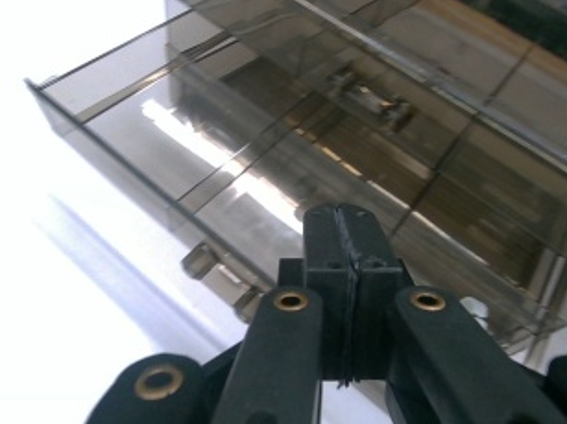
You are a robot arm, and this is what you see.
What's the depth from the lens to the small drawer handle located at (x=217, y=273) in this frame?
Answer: approximately 14.6 centimeters
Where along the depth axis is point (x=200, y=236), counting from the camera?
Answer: approximately 14.6 centimeters
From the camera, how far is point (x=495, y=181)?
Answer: approximately 14.4 centimeters
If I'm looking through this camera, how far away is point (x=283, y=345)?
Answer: approximately 5.7 centimeters
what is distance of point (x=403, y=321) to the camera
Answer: approximately 6.2 centimeters
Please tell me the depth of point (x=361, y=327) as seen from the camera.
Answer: approximately 7.4 centimeters
